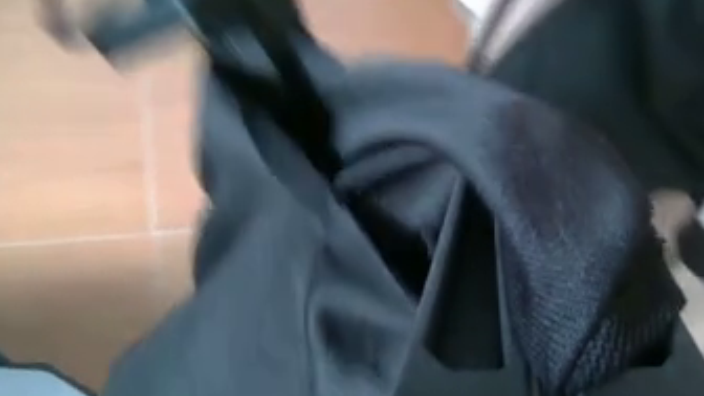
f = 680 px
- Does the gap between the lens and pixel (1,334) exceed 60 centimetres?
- Yes
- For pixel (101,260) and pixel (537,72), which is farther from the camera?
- Pixel (101,260)
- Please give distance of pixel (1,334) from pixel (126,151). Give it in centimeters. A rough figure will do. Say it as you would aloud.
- Forty centimetres
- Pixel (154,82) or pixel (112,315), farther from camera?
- Pixel (154,82)
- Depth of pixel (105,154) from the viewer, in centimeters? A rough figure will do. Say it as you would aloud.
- One hundred forty-two centimetres
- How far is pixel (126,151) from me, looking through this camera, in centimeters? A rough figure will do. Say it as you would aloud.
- One hundred forty-three centimetres
